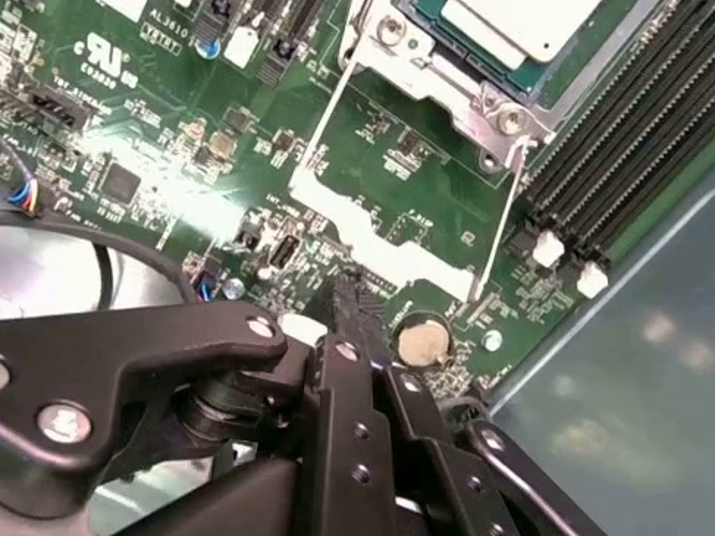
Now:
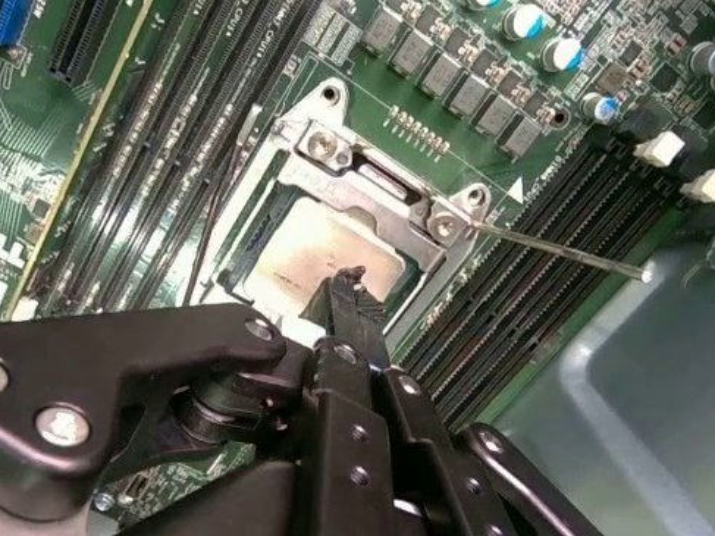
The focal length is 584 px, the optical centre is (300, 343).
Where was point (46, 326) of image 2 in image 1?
on the gripper
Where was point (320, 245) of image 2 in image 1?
out of view
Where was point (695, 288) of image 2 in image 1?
out of view
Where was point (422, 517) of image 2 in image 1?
on the gripper
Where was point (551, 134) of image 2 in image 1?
out of view
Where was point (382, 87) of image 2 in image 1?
out of view
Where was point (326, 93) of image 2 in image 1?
out of view
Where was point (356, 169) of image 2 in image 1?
out of view
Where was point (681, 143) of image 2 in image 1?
out of view
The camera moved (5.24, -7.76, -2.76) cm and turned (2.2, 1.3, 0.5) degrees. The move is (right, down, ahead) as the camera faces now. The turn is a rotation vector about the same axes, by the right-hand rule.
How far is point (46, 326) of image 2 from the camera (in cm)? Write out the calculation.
Match in image 1: it moves with the camera, so can't triangulate
Depth by eye ~ 8.5 cm
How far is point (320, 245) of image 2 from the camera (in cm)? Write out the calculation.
Match in image 1: out of view, so can't triangulate
Depth by eye ~ 18.5 cm
